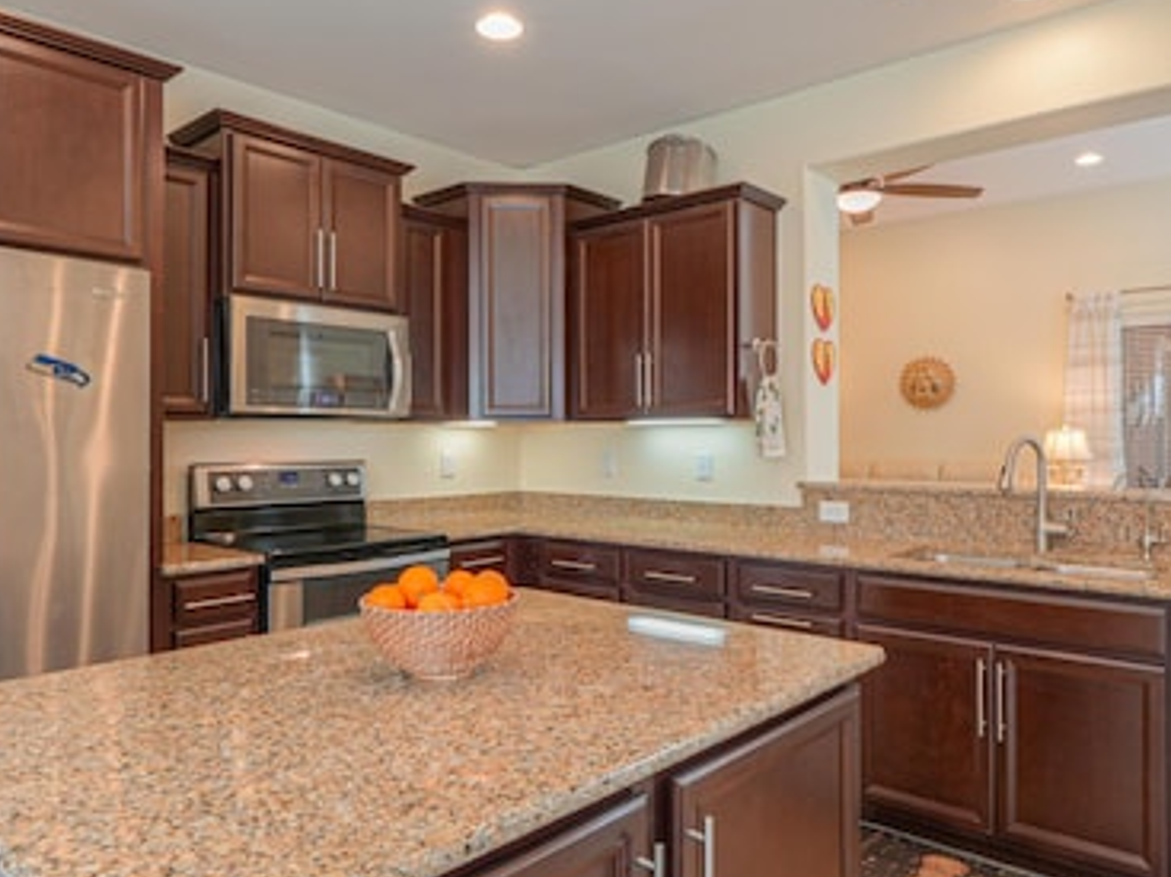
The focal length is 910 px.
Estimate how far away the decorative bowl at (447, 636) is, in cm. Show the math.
Endpoints: (362, 629), (513, 626)
Actual size ≈ 24.1 cm
Size in the image = √((513 − 362)² + (629 − 626)²) = 151 px
Depth = focal length × actual size / size in the image = 910 × 24.1 / 151 = 145.2 cm
